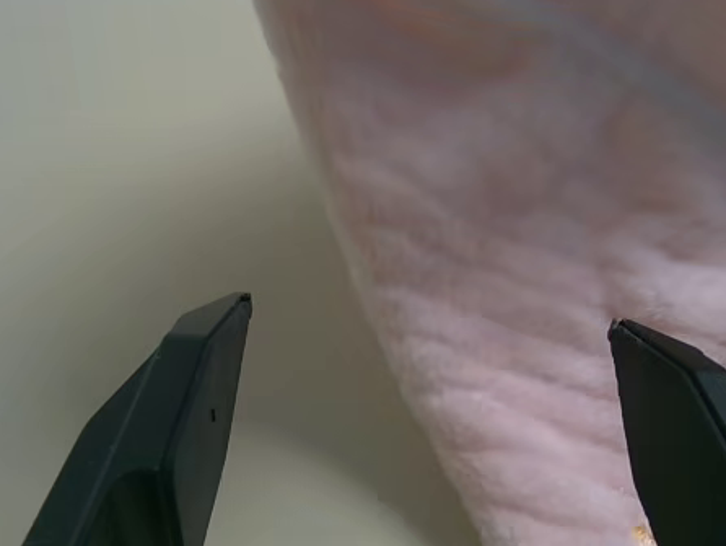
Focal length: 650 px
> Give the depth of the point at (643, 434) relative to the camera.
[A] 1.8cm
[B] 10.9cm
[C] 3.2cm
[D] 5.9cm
B
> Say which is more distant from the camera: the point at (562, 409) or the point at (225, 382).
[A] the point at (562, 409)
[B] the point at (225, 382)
A
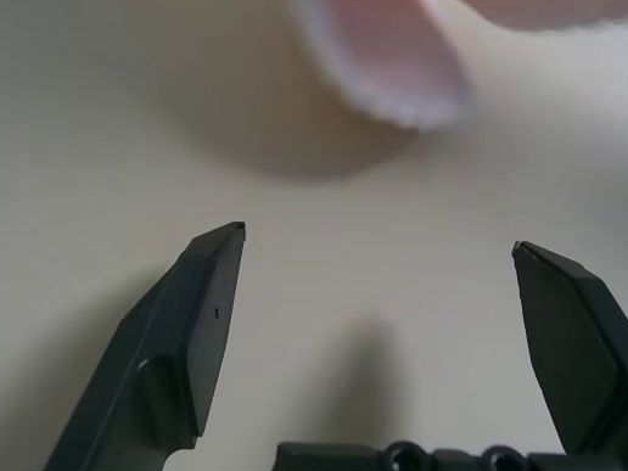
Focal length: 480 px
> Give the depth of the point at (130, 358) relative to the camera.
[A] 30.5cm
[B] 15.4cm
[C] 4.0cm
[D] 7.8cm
D
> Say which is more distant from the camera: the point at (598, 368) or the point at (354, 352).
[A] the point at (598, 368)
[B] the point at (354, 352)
B
